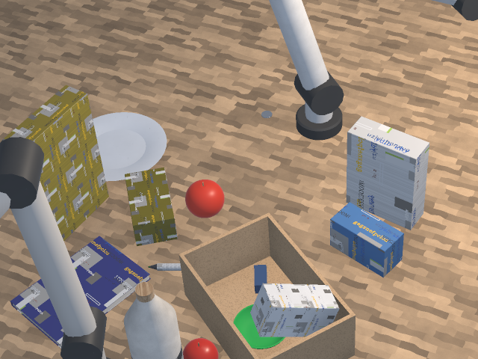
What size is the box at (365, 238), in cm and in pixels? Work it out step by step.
Actual size ~ 16.1 cm
Endpoints: (331, 218), (401, 260)
Apparent size = sqrt((401 - 331)**2 + (260 - 218)**2) = 82 px
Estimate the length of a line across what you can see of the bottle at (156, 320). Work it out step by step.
Actual size ~ 8.6 cm
Endpoints: (125, 326), (176, 318)
Apparent size = sqrt((176 - 125)**2 + (326 - 318)**2) = 52 px
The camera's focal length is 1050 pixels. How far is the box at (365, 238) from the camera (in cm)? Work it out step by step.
Depth = focal length * actual size / apparent size = 1050 * 16.1 / 82 = 206.2 cm
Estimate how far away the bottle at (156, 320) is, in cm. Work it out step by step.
Depth = focal length * actual size / apparent size = 1050 * 8.6 / 52 = 173.7 cm
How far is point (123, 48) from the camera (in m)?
2.664
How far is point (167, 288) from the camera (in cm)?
209.3
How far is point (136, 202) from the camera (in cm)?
218.0
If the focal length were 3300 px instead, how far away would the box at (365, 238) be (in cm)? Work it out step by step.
Depth = focal length * actual size / apparent size = 3300 * 16.1 / 82 = 647.9 cm
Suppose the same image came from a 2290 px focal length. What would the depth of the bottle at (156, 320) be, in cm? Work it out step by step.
Depth = focal length * actual size / apparent size = 2290 * 8.6 / 52 = 378.7 cm
